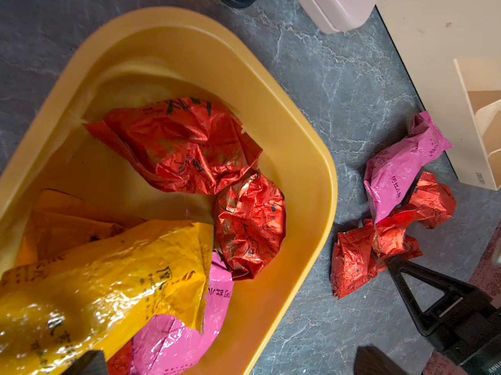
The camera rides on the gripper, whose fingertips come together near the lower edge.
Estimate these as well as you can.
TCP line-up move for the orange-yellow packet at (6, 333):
2.9in left and 0.6in up
